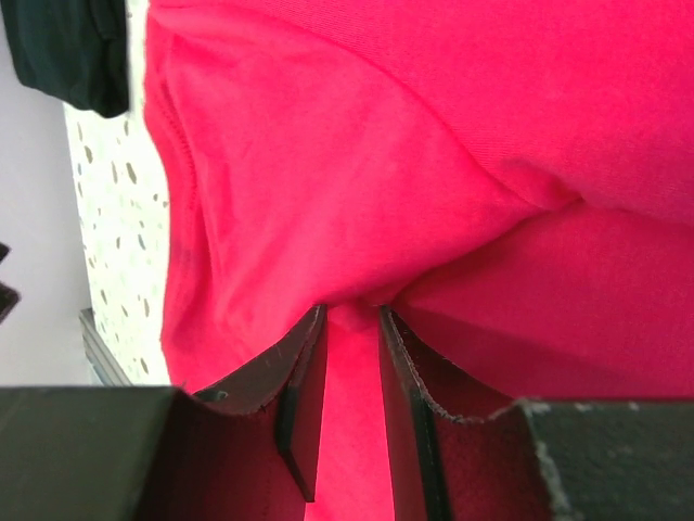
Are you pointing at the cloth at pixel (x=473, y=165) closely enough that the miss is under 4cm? No.
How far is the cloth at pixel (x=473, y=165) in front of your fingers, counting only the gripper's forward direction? Close to 0.7cm.
